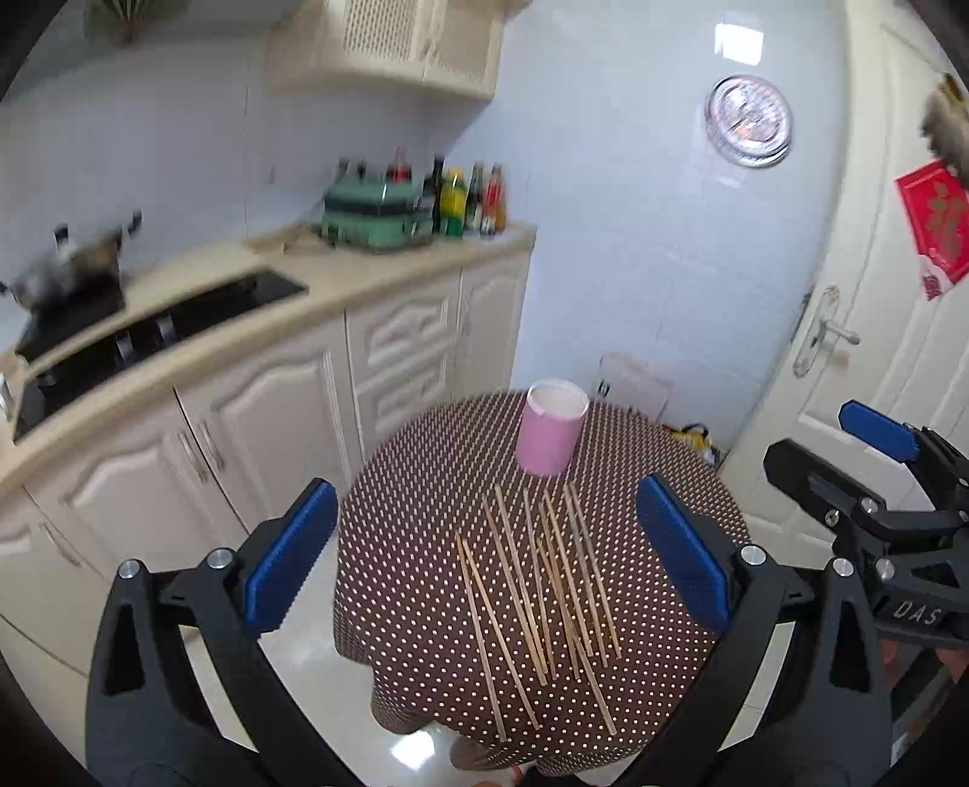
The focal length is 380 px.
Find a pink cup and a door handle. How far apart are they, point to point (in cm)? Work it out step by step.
Pink cup: pixel (550, 444), depth: about 47.2 cm
Door handle: pixel (203, 427), depth: about 55.8 cm
Gap across the image: about 62.1 cm
Depth gap = 55.8 - 47.2 = 8.6 cm
Total distance = sqrt(gap across the image^2 + depth gap^2) = sqrt(62.1^2 + 8.6^2) = 62.7 cm
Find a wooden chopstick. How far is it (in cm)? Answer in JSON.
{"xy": [472, 564], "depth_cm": 37.9}
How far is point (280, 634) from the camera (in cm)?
75.4
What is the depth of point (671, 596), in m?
0.35
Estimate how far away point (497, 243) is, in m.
1.20
